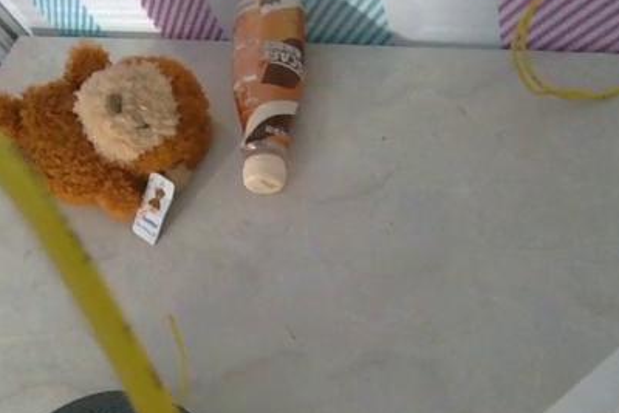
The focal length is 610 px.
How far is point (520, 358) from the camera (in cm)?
35.3
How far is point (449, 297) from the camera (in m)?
0.386
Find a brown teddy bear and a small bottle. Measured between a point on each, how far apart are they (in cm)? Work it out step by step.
Brown teddy bear: at (107, 126), depth ≈ 46.5 cm
Small bottle: at (268, 27), depth ≈ 47.4 cm
Difference in the image plane ≈ 14.7 cm
Depth difference = 47.4 − 46.5 = 0.9 cm
Distance = √(difference in the image plane² + depth difference²) = √(14.7² + 0.9²) = 14.7 cm
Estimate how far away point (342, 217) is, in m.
0.443
